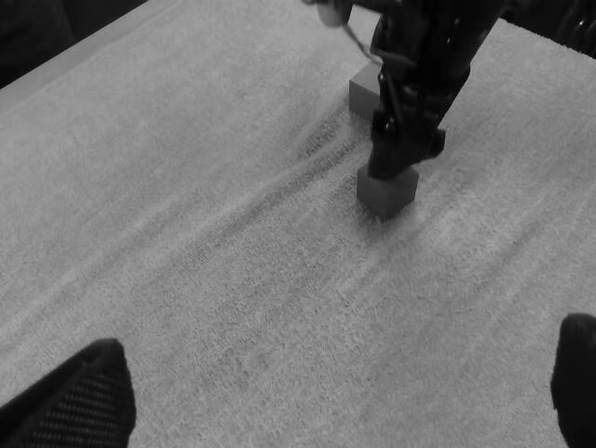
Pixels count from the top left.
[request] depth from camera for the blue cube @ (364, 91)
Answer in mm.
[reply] 574 millimeters or so.
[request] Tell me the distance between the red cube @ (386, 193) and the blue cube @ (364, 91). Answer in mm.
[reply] Estimated: 137 millimeters.
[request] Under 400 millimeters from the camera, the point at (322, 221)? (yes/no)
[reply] no
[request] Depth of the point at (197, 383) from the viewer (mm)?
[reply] Looks like 438 millimeters.
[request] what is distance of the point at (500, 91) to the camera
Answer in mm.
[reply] Its depth is about 611 millimeters.
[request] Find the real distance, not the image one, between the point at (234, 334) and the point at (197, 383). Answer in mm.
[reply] roughly 48 millimeters
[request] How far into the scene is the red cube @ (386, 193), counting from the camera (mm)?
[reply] It's 490 millimeters away.
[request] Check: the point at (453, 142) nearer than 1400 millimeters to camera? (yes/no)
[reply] yes
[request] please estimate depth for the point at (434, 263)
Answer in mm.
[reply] Depth: 490 millimeters.
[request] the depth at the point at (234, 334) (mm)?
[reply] It's roughly 461 millimeters from the lens.
